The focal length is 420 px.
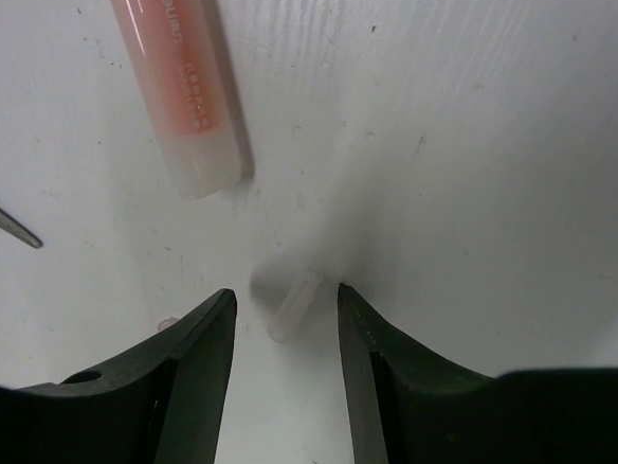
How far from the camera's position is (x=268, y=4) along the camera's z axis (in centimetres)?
11.0

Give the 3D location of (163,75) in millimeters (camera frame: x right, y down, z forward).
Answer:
(-37, -40, 107)

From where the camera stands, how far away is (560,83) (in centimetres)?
10.0

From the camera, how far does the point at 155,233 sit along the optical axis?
0.16 metres

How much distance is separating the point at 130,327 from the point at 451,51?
17.3cm

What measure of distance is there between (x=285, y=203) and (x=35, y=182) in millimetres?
107

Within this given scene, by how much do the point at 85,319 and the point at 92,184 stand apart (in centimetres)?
7.9

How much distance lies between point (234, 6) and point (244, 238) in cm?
7.3

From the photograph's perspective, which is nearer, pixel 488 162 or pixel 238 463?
pixel 488 162

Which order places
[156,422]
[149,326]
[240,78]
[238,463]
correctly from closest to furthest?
[156,422]
[240,78]
[149,326]
[238,463]

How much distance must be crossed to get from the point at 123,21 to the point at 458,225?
105 mm

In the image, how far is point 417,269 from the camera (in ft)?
0.44

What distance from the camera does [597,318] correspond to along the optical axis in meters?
0.13

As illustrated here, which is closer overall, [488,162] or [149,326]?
[488,162]

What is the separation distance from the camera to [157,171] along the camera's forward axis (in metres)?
0.15

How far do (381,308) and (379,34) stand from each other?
0.09 meters

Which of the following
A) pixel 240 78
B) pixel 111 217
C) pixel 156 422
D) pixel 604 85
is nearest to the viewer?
pixel 156 422

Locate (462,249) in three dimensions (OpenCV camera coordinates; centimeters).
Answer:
(4.7, 0.5, 12.8)

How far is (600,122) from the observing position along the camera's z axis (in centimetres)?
10.2

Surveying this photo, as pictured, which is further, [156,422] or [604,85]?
[604,85]

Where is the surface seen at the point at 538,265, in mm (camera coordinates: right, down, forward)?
(67, 10, 123)

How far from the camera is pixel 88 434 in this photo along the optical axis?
0.05m

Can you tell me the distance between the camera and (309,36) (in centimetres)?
11.1
